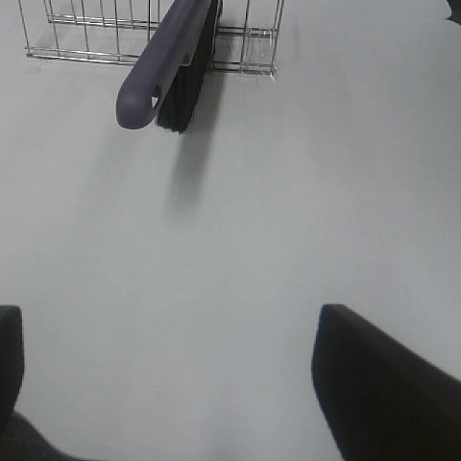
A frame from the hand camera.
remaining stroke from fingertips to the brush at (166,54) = 27.9 centimeters
